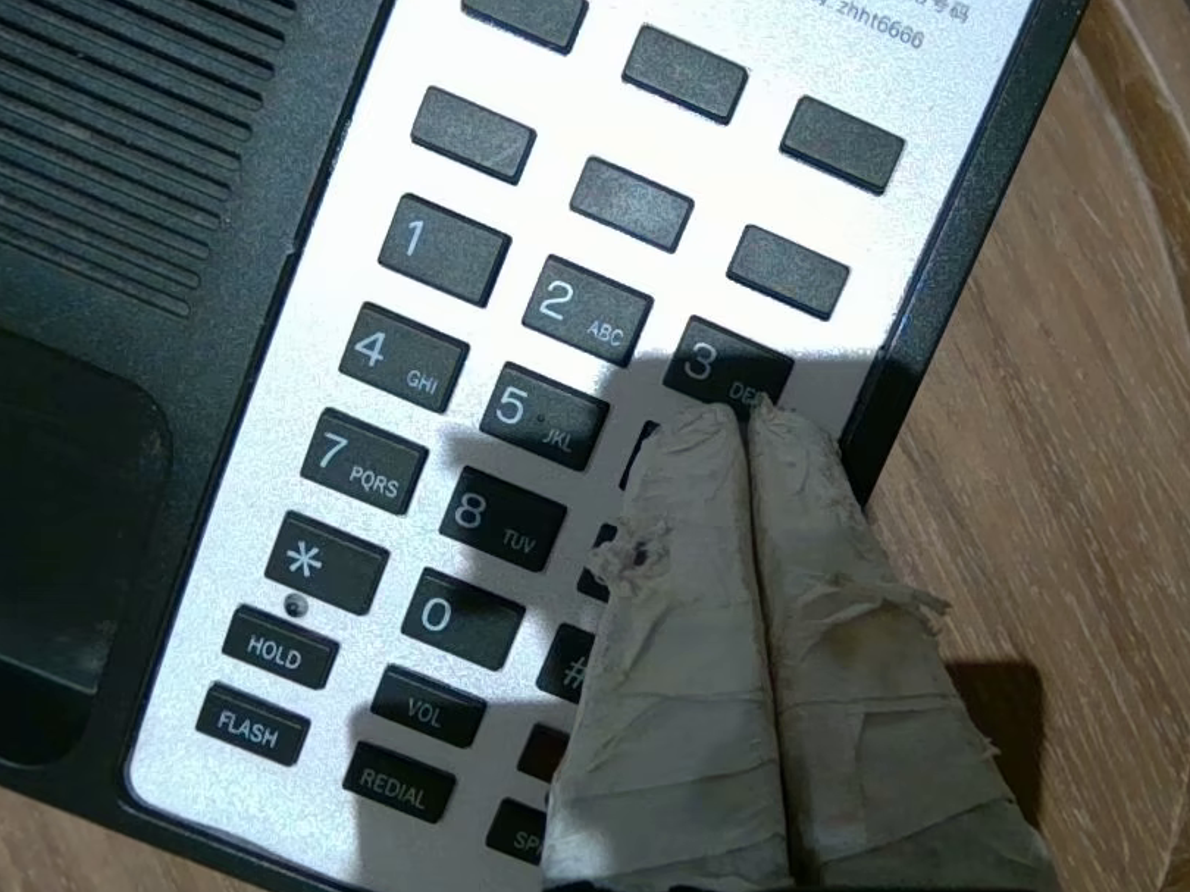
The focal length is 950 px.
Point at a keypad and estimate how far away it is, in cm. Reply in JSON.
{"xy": [501, 518], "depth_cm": 12.9}
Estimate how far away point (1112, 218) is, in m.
0.168
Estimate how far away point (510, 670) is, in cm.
13.2
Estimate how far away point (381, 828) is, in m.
0.135
